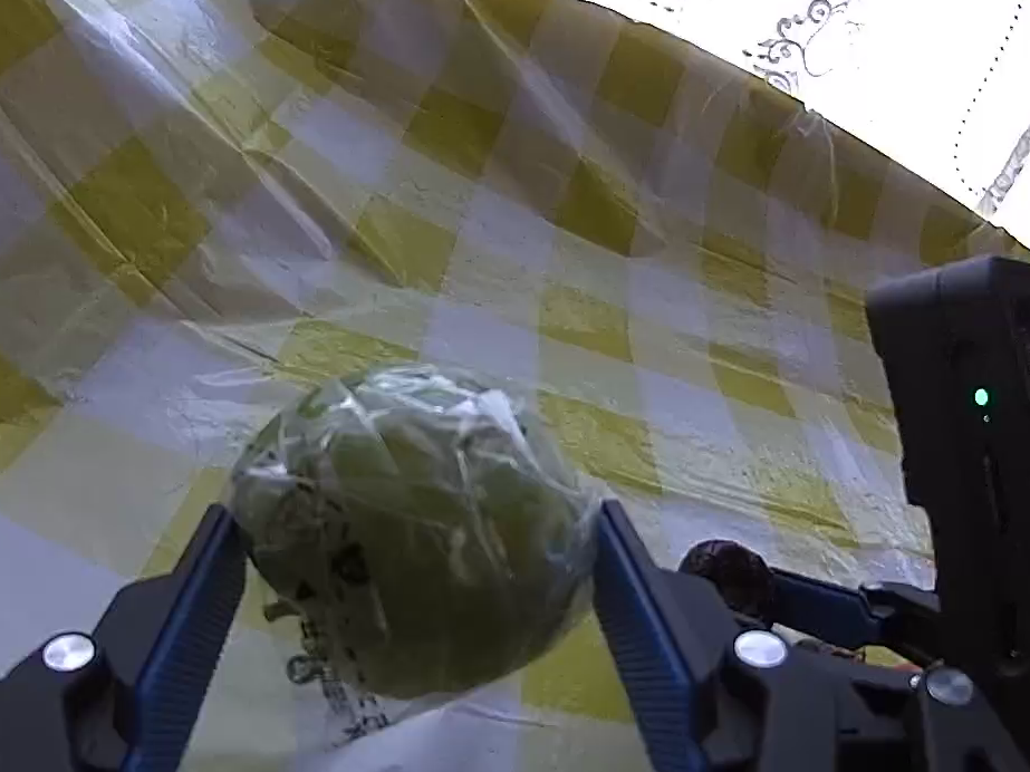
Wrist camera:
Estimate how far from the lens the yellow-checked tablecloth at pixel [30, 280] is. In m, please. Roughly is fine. Around 0.23 metres
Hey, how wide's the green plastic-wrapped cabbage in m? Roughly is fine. Around 0.05 metres
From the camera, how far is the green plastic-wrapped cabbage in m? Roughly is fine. Around 0.09 metres
